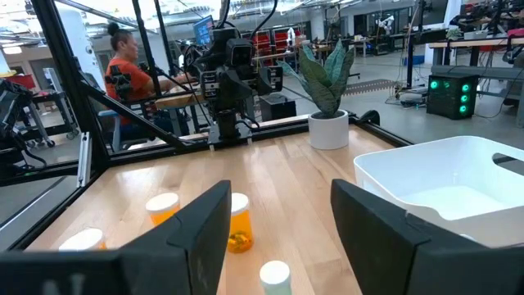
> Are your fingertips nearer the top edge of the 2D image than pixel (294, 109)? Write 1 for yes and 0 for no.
0
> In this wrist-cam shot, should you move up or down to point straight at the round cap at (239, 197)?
down
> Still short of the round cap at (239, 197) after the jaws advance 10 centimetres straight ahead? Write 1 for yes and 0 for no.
1
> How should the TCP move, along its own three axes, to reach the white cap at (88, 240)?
left 22.4 centimetres, down 16.4 centimetres, forward 16.6 centimetres
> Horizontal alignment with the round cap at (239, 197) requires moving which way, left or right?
left
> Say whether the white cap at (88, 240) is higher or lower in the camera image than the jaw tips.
lower
